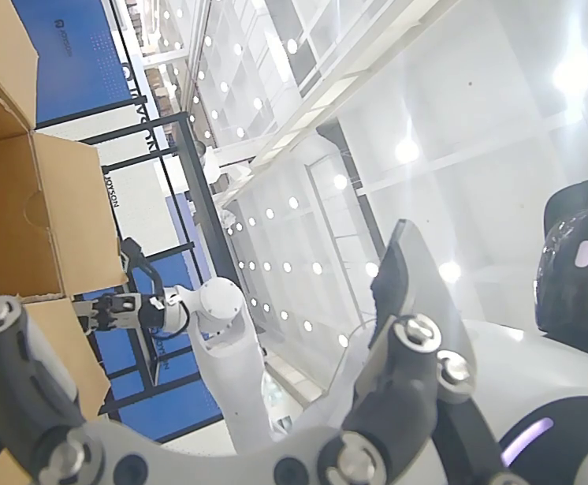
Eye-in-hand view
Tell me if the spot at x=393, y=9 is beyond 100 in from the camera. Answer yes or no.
Yes
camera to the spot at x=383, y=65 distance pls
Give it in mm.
5656 mm
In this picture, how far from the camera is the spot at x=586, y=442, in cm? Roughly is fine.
36 cm
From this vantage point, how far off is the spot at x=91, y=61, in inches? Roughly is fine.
116 in
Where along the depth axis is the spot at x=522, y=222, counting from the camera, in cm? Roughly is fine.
551 cm
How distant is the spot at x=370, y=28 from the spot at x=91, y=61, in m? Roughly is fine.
3.57 m
